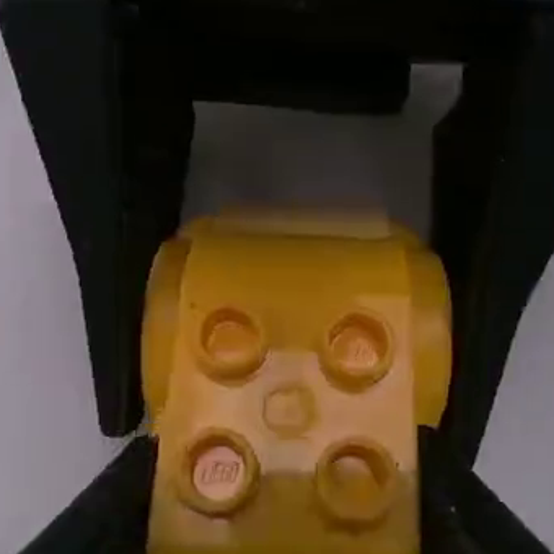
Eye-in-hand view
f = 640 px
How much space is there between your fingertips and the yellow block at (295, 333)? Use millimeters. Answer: 22 mm in a straight line.
